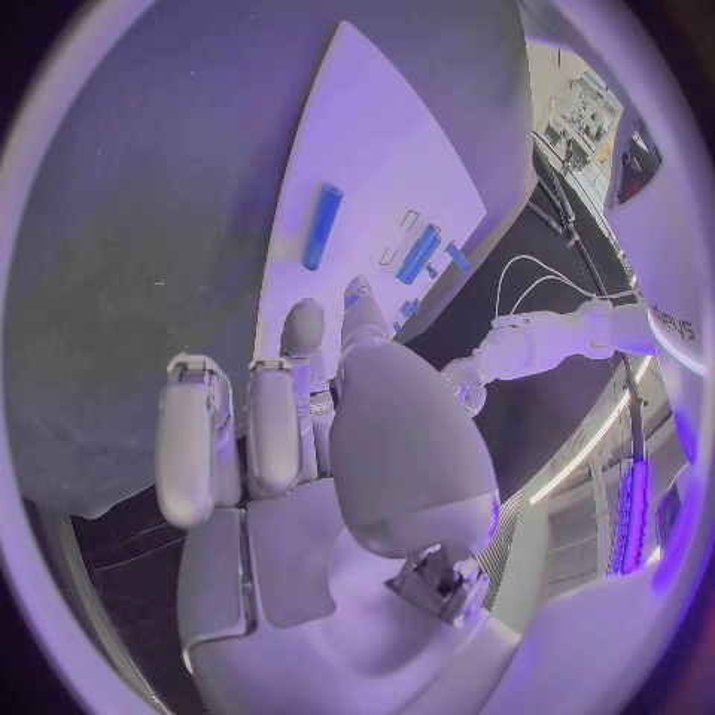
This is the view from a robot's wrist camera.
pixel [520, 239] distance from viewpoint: 21.2 inches
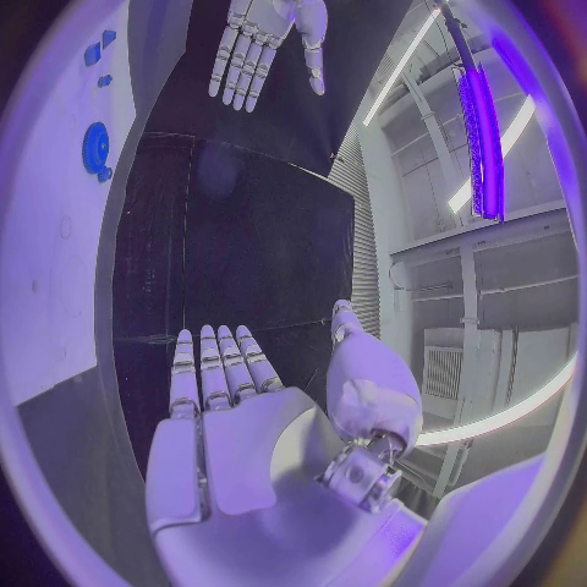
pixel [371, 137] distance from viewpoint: 68.3 inches
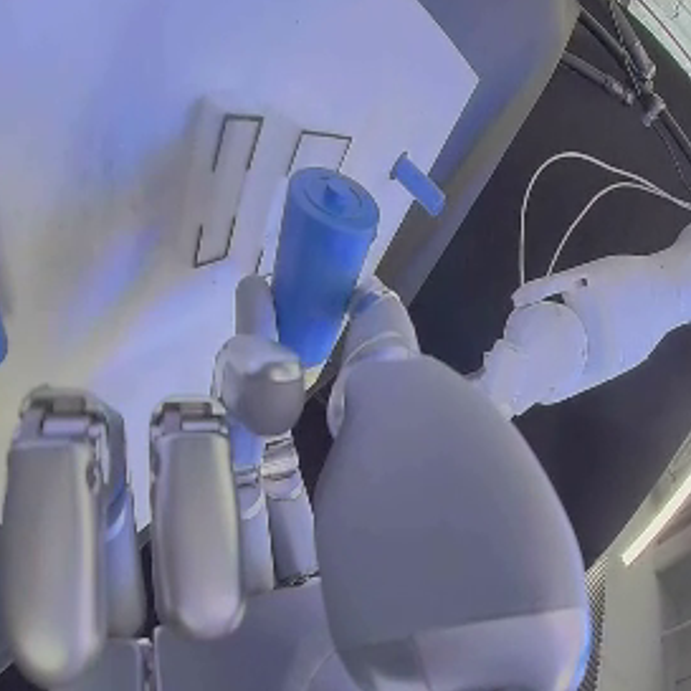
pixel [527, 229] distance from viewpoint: 26.8 inches
